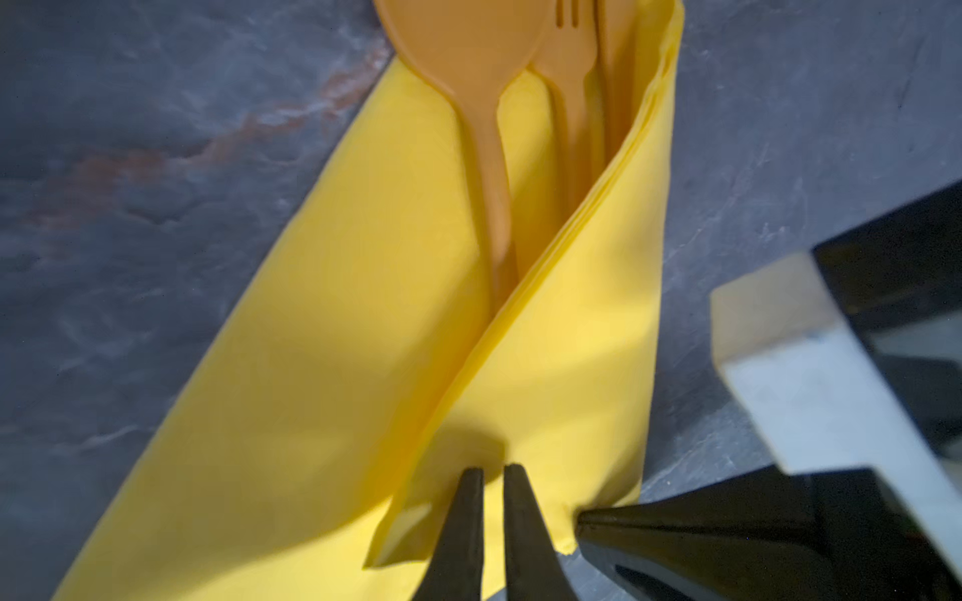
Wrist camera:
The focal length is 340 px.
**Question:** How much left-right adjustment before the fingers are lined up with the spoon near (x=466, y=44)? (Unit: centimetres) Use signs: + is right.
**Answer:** -0.3

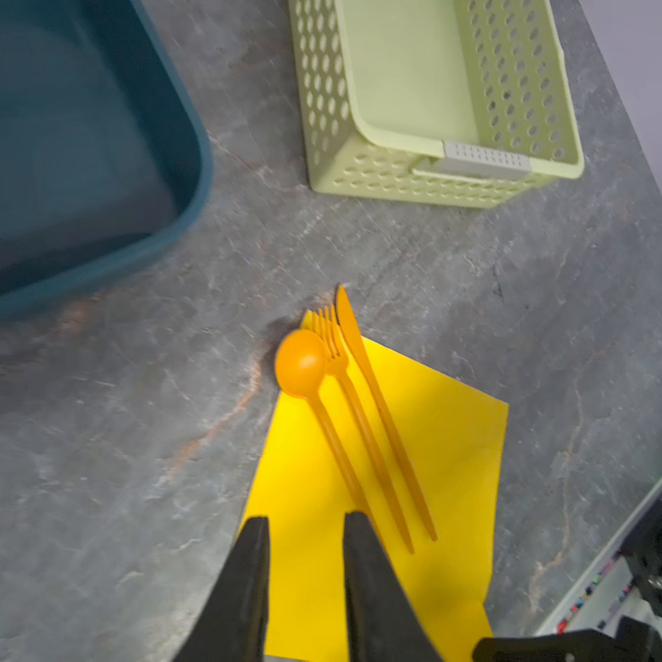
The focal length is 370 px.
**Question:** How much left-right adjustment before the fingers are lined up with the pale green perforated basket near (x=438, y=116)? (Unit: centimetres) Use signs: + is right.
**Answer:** +13.7

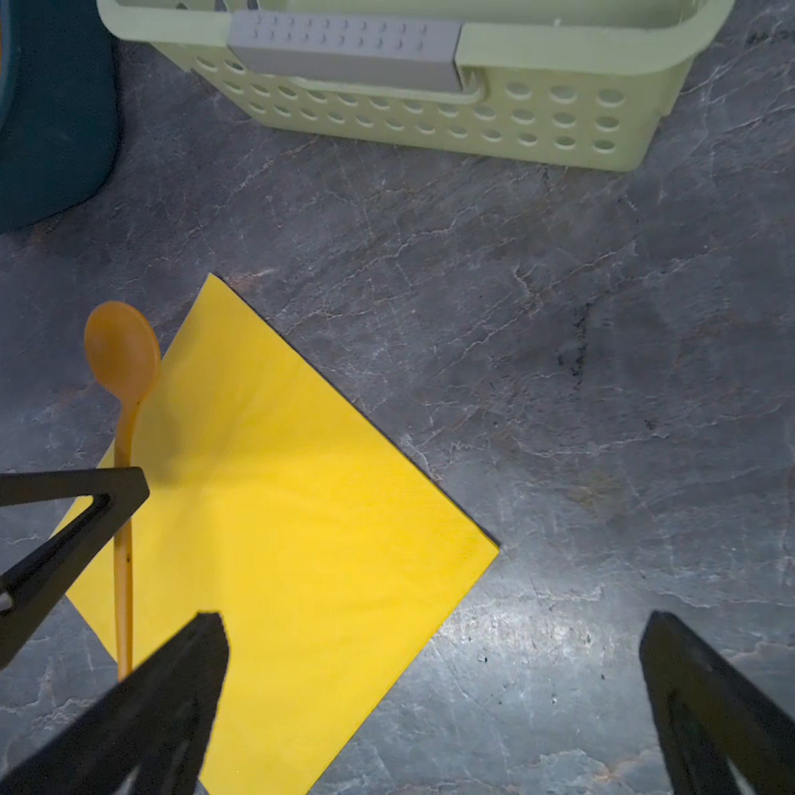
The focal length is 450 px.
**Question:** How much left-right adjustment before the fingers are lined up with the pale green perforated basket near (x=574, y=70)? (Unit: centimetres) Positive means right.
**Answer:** +3.7

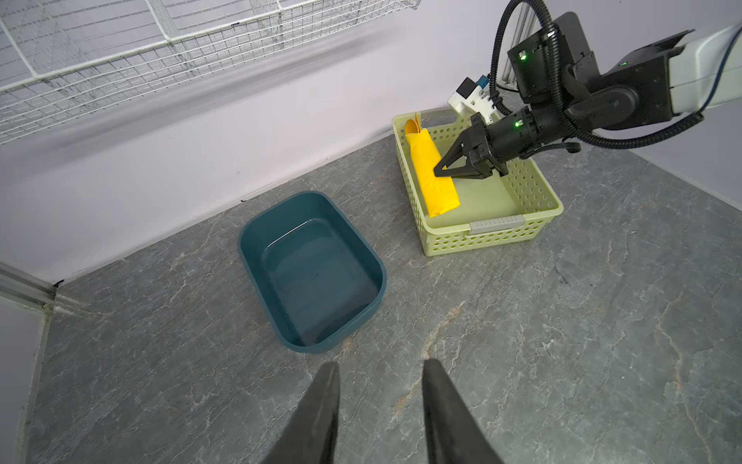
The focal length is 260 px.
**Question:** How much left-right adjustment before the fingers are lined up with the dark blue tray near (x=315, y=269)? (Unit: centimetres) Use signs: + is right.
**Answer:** -9.9

